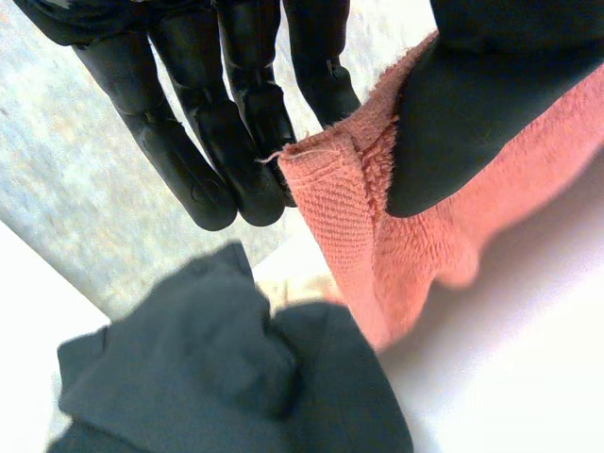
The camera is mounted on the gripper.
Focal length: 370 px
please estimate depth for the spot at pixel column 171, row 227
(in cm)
70.2 centimeters.
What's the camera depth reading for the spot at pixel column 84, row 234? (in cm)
64.9 centimeters.
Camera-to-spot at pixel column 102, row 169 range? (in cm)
63.1 centimeters.
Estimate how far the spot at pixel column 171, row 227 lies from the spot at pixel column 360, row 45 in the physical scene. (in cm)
51.0 centimeters.
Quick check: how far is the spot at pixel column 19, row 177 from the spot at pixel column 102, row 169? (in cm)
12.1 centimeters.
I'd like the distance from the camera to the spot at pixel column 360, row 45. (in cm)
72.5 centimeters.
